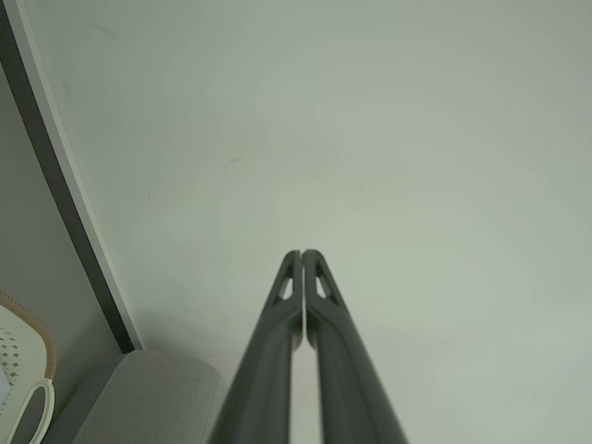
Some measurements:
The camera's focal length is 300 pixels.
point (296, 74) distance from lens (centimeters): 49.9
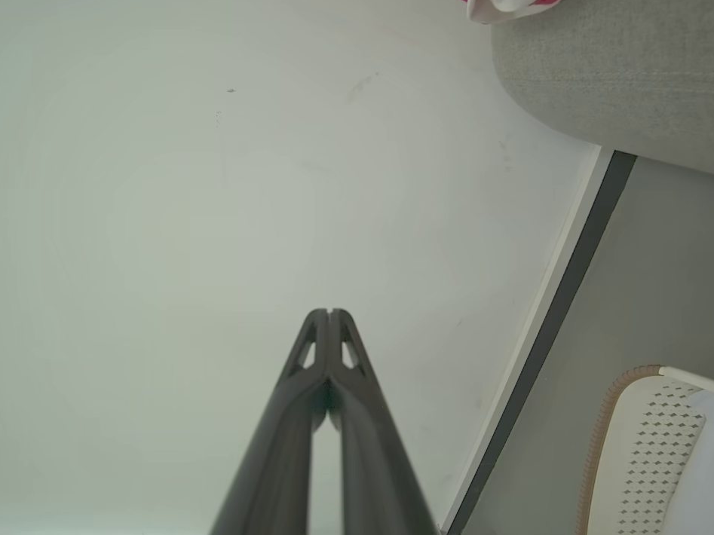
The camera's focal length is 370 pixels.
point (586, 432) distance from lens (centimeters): 60.8
